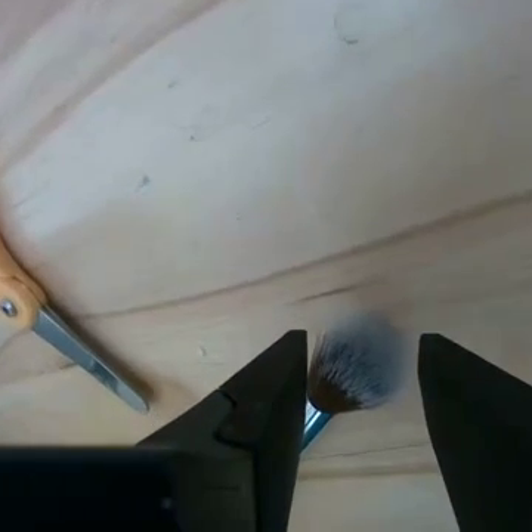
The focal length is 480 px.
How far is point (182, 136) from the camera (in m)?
0.116
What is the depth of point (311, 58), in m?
0.099
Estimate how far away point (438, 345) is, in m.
0.095
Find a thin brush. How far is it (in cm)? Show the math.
Position in the image: (356, 356)
Edge pixels: (319, 339), (360, 408)
Size in the image = sqrt((360 - 319)^2 + (408 - 339)^2) = 80 px
Physical size ≈ 2.2 cm
Distance = focal length * physical size / size in the image = 480 * 2.2 / 80 = 13.2 cm
